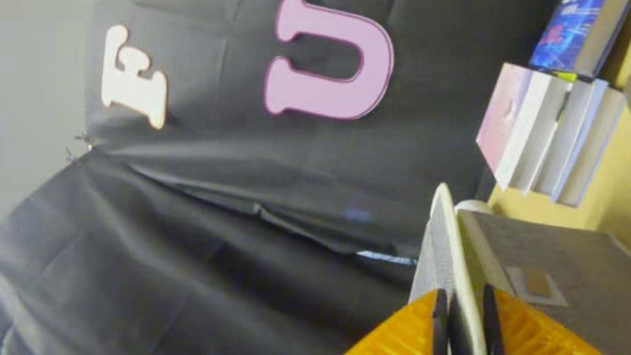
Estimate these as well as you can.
How far does the point at (290, 268) lie from the point of view of this shot? Answer in centimetres. Number only. 89.3
Work out how far the point at (303, 295) is from the camera's viewpoint. Answer in centimetres. Number only. 82.5
Give the 3D distance separating the point at (331, 327) and the point at (601, 115). Answer in centimetres. Number only. 69.7
How far away does the point at (569, 42) sit from the point where this was shot? Answer in centimetres. Number only. 34.6
